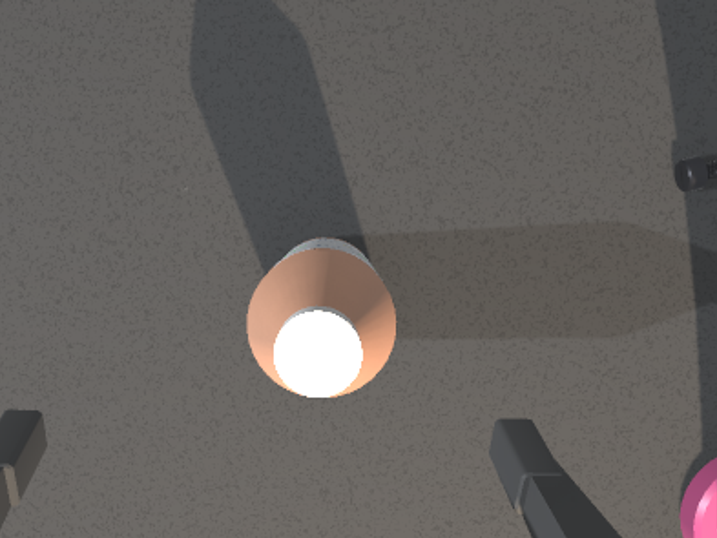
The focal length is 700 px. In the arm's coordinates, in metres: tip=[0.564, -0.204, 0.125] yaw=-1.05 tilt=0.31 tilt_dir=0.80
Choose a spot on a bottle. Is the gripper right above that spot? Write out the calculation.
Bottle: pixel (322, 332)
Where the gripper would land: (292, 352)
Error right in the picture ≈ 0.009 m
Error up in the picture ≈ 0.008 m
Picture right, in the arm's axes = (cos(yaw), sin(yaw)) = (cos(-1.05), sin(-1.05)) = (0.498, -0.867)
Picture up, in the arm's axes = (-sin(yaw), cos(yaw)) = (0.867, 0.498)
Move = error right · picture right + error up · picture up = 0.009 · (0.498, -0.867) + 0.008 · (0.867, 0.498) = (0.011, -0.004) m
Target = tip + move = (0.564, -0.204) + (0.011, -0.004) = (0.575, -0.208) m
Distance to move = √(0.011² + (-0.004)²) = 0.012 m
Lined up (within 0.02 m)? 0.012 < 0.02, so yes
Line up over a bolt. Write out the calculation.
Bolt: pixel (699, 170)
Where the gripper would land: (292, 352)
Error right in the picture ≈ 0.213 m
Error up in the picture ≈ 0.075 m
Picture right, in the arm's axes = (cos(yaw), sin(yaw)) = (cos(-1.05), sin(-1.05)) = (0.498, -0.867)
Picture up, in the arm's axes = (-sin(yaw), cos(yaw)) = (0.867, 0.498)
Move = error right · picture right + error up · picture up = 0.213 · (0.498, -0.867) + 0.075 · (0.867, 0.498) = (0.171, -0.147) m
Target = tip + move = (0.564, -0.204) + (0.171, -0.147) = (0.735, -0.351) m
Distance to move = √(0.171² + (-0.147)²) = 0.225 m
Lined up already (within 0.02 m)? 0.225 ≥ 0.02, so no
